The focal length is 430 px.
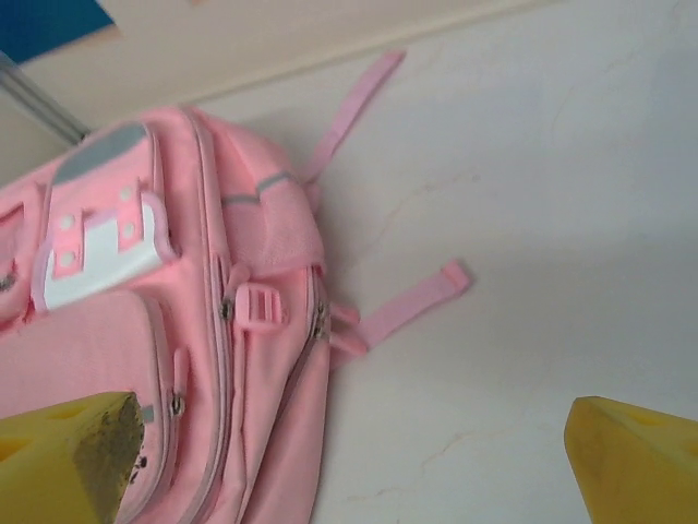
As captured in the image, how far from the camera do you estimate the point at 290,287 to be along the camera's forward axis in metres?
0.32

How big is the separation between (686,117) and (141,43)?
66.5cm

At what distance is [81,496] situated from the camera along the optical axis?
0.248 ft

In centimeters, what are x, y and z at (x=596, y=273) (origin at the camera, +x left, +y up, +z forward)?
(-16.6, -0.8, 28.4)

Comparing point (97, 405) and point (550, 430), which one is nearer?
point (97, 405)

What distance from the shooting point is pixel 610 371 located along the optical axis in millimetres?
252

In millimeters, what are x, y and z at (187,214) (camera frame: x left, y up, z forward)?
(119, 35, 317)

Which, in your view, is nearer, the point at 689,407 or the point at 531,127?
the point at 689,407

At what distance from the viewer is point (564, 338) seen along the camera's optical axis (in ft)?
0.89

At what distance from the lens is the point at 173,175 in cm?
34.1

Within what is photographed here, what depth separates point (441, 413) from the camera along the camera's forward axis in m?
0.28

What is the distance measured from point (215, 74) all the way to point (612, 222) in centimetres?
57.5

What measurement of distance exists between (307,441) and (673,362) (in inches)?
8.92

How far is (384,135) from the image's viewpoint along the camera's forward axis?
0.44m

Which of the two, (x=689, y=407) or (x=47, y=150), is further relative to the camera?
(x=47, y=150)

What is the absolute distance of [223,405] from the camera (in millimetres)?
254

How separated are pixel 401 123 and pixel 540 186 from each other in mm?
163
